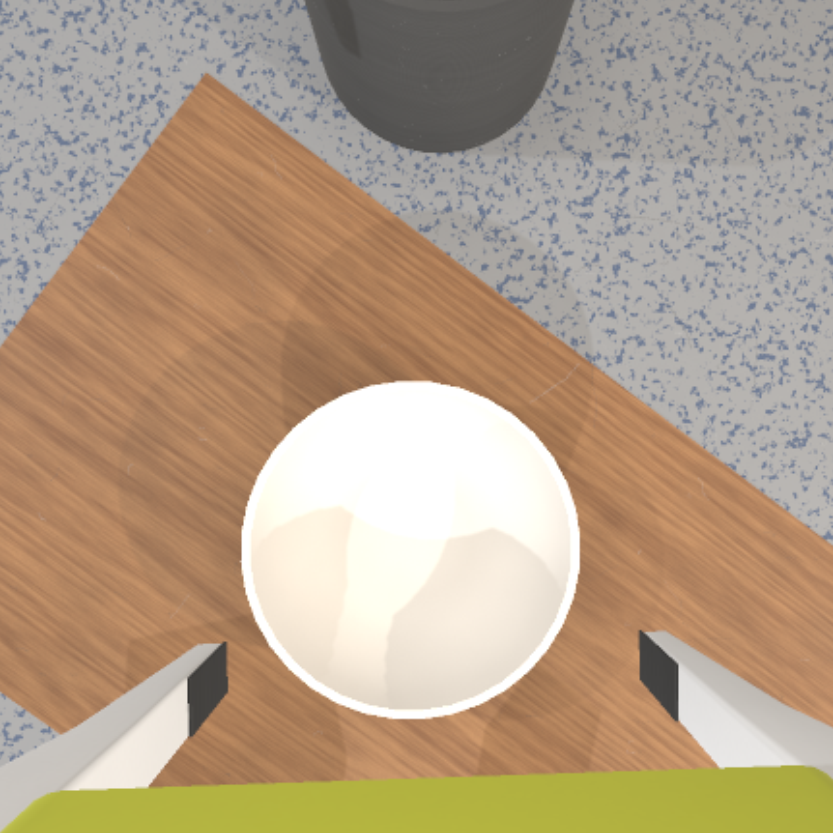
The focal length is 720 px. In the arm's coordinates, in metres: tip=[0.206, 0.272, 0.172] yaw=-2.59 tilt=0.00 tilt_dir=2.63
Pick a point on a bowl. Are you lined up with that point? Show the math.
Bowl: pixel (410, 549)
Where the gripper would land: (432, 556)
Gap right in the image ≈ -0.009 m
Gap up in the image ≈ 0.003 m
Image right, in the arm's axes = (cos(yaw), sin(yaw)) = (cos(-2.59), sin(-2.59)) = (-0.852, -0.524)
Image up, in the arm's axes = (-sin(yaw), cos(yaw)) = (0.524, -0.852)
Move = gap right × image right + gap up × image up = -0.009 × (-0.852, -0.524) + 0.003 × (0.524, -0.852) = (0.009, 0.002) m
Target = tip + move = (0.206, 0.272) + (0.009, 0.002) = (0.215, 0.274) m
Distance to move = √(0.009² + 0.002²) = 0.009 m
Lined up (within 0.02 m)? 0.009 < 0.02, so yes
